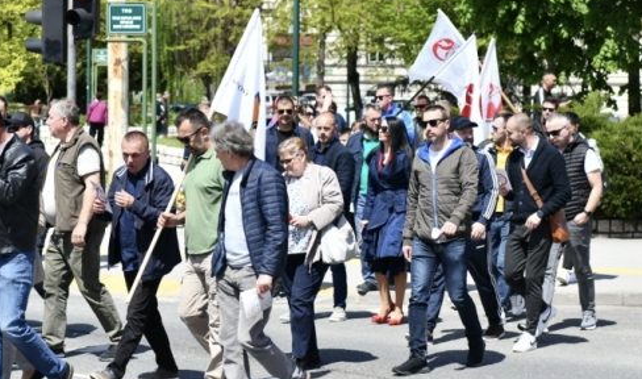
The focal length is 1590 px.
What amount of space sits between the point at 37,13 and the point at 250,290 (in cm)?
826

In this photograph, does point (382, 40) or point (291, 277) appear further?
point (382, 40)

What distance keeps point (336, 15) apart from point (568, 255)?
109 ft

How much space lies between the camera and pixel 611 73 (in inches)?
1247

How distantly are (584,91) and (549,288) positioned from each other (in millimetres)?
20222

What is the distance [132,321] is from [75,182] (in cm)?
127

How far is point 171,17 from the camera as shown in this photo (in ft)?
182

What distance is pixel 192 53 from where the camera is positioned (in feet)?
186

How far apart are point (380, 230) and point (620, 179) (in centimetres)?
793

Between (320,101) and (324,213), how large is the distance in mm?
7037

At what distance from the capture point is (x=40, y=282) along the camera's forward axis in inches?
466

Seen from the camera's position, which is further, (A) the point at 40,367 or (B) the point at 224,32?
(B) the point at 224,32

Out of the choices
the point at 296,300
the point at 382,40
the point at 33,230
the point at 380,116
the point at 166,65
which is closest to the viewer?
the point at 33,230

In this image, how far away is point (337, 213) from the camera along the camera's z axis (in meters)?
10.9

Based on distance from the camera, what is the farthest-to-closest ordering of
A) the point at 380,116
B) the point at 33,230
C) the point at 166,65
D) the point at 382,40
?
the point at 166,65, the point at 382,40, the point at 380,116, the point at 33,230

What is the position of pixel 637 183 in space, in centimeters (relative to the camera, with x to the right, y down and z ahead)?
(405, -8, 2055)

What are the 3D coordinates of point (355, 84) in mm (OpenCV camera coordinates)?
(1083, -3253, 49689)

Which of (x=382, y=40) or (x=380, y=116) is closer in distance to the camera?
(x=380, y=116)

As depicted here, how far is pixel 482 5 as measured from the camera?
32112mm

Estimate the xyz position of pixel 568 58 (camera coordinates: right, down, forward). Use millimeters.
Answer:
(4914, -2595, 31811)

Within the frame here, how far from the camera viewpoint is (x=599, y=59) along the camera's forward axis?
3071 centimetres

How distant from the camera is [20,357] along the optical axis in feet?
35.0

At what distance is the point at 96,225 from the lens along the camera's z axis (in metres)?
10.9
